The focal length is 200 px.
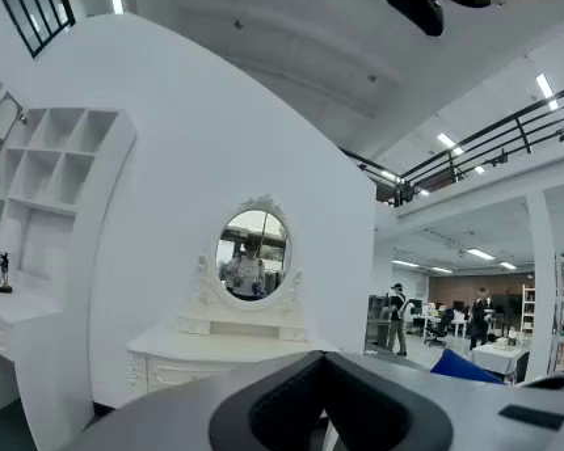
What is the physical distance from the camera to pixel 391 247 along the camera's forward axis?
182.64 inches

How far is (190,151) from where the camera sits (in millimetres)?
1268

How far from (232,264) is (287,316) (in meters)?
0.456

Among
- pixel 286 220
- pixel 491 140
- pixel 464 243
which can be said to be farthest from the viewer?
pixel 464 243

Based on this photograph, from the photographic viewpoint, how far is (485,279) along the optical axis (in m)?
4.034

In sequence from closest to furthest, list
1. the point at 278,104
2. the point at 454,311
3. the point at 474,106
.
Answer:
the point at 278,104 < the point at 474,106 < the point at 454,311

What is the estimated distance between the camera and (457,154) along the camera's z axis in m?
2.755

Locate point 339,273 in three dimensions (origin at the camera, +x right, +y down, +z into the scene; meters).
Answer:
(0.392, 0.332, 1.312)

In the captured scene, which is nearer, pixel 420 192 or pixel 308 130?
pixel 308 130

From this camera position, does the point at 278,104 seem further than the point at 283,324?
Yes

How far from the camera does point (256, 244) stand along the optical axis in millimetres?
1246

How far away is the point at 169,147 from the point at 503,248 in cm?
680.6

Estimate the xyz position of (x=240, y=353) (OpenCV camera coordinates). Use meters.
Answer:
(-0.190, 0.516, 0.727)

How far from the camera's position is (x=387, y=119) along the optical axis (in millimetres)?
4030

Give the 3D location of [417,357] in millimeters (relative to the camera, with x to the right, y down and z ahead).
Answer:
(2858, 2837, 3057)

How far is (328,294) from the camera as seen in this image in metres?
1.248

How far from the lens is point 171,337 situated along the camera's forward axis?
77.8cm

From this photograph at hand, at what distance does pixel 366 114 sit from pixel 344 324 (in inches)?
194.22

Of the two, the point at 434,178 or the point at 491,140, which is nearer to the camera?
the point at 491,140

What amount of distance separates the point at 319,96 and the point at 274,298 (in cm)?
496.3

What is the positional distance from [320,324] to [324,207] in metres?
0.815

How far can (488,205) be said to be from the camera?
6.155ft

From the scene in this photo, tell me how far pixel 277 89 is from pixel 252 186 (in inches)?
177.97
